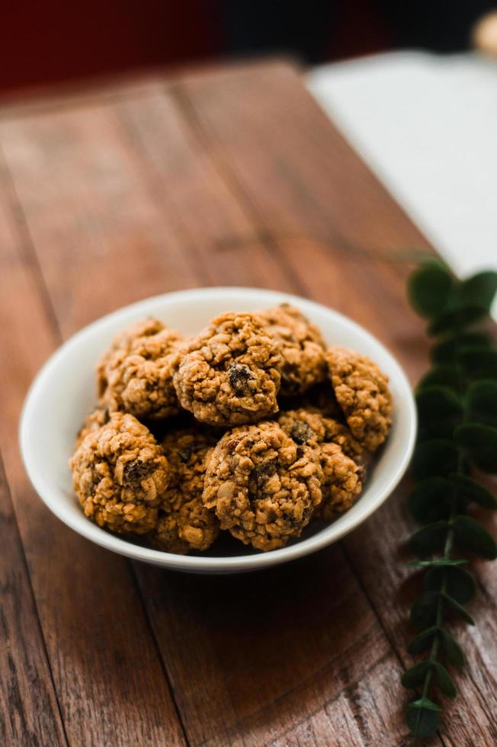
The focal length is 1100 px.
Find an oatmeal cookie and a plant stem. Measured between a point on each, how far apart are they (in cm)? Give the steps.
Oatmeal cookie: pixel (261, 485), depth ≈ 40.7 cm
Plant stem: pixel (444, 556), depth ≈ 44.8 cm
Difference in the image plane ≈ 8.2 cm
Depth difference = 44.8 - 40.7 = 4.1 cm
Total distance = √(difference in the image plane² + depth difference²) = √(8.2² + 4.1²) = 9.2 cm
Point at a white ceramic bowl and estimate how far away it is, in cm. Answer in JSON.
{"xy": [190, 315], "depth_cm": 50.2}
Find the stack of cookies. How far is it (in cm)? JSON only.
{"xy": [228, 432], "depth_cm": 41.8}
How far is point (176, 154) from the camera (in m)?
0.687
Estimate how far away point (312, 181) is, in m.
0.665
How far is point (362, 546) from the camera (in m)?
0.467
